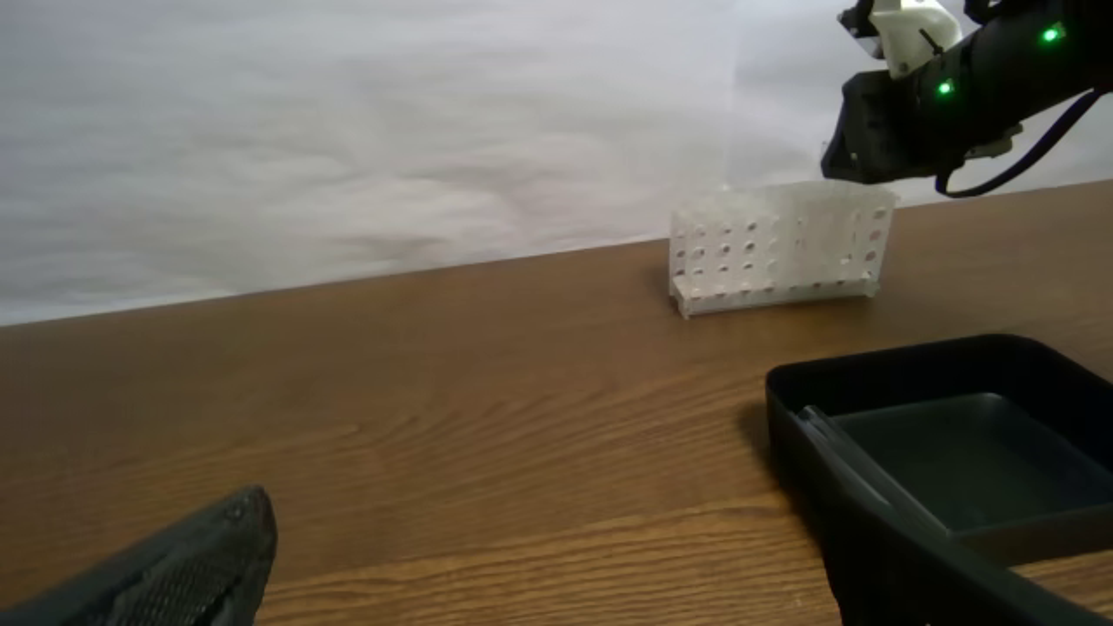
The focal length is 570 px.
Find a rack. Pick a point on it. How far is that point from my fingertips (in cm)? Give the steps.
Where the fingertips would meet: at (545, 523), depth ≈ 9.6 cm
Rack: at (785, 253), depth ≈ 47.5 cm
Ahead = object depth − fingertip depth = 47.5 − 9.6 = 37.9 cm
Right of the fingertips ≈ 20.4 cm
Down from the fingertips ≈ -8.8 cm
Total distance = √(ahead² + right² + down²) = √(37.9² + 20.4² + (-8.8)²) = 43.9 cm
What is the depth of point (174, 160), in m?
0.542
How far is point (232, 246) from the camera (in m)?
0.590
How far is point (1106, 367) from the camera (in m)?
0.393
